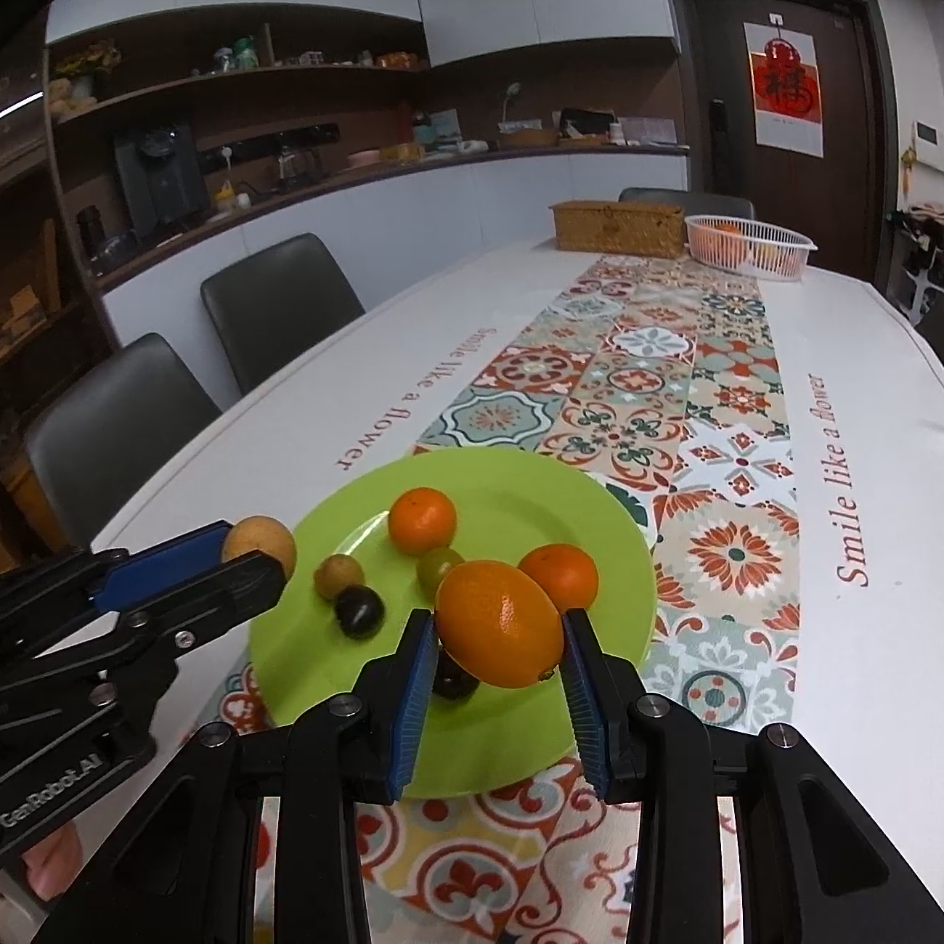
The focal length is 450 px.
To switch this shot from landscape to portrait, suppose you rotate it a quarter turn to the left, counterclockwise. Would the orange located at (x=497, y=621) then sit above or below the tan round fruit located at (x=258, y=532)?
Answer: above
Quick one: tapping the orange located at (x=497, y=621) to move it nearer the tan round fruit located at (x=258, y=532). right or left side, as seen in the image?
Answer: right
